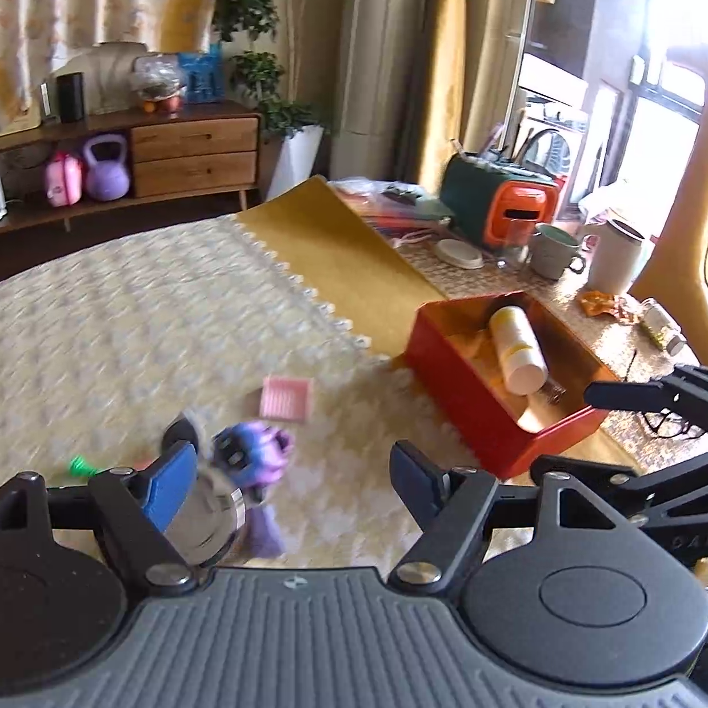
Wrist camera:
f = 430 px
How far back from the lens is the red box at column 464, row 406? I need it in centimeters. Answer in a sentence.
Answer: The range from the camera to the red box at column 464, row 406 is 35.8cm.
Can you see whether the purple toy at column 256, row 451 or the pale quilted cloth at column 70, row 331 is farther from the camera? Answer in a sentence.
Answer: Of the purple toy at column 256, row 451 and the pale quilted cloth at column 70, row 331, the one farther from the camera is the pale quilted cloth.
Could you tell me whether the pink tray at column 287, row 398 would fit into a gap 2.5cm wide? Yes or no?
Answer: no
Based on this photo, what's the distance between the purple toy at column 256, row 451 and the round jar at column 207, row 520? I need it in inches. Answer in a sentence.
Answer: The purple toy at column 256, row 451 and the round jar at column 207, row 520 sit about 2.4in from each other.
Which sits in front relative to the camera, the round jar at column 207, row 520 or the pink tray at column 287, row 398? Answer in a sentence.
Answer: Between the round jar at column 207, row 520 and the pink tray at column 287, row 398, the one more in the foreground is the round jar.
